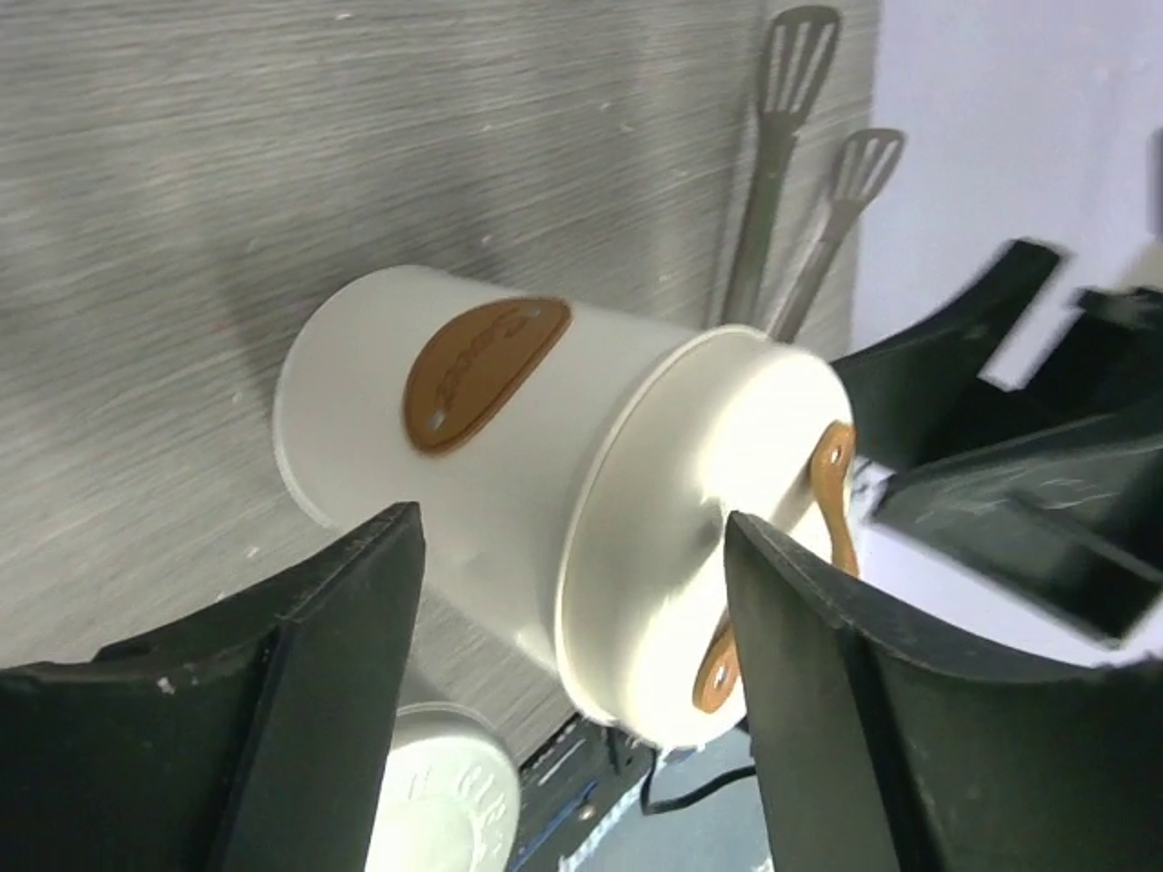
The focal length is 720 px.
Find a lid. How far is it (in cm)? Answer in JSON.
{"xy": [716, 436], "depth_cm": 15.2}
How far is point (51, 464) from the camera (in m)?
0.194
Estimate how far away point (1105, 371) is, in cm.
23.6
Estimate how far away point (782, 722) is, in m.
0.106
